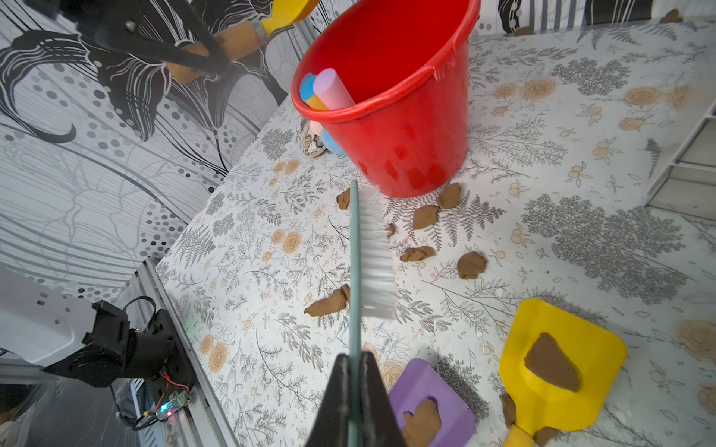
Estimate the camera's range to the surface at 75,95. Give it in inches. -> It's 19.0 inches away.
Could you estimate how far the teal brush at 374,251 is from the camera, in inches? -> It's about 4.6 inches away.
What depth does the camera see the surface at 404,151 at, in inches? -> It's roughly 11.0 inches from the lens.
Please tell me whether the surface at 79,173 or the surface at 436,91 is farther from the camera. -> My answer is the surface at 79,173.
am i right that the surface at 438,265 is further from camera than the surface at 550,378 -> yes
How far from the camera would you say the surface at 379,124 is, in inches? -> I'd say 9.6 inches.
